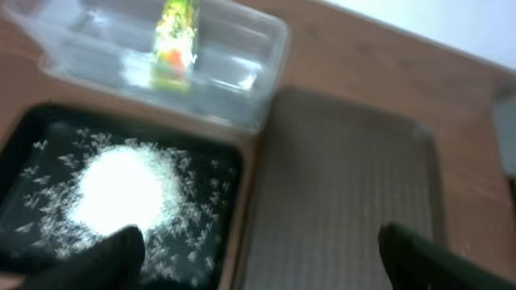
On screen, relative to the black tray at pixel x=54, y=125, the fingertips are lower.
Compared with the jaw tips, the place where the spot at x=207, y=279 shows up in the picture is lower.
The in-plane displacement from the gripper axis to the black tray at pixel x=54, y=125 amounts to 27.2 centimetres to the left and 5.5 centimetres down.
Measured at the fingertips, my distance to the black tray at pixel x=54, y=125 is 37.2 centimetres.
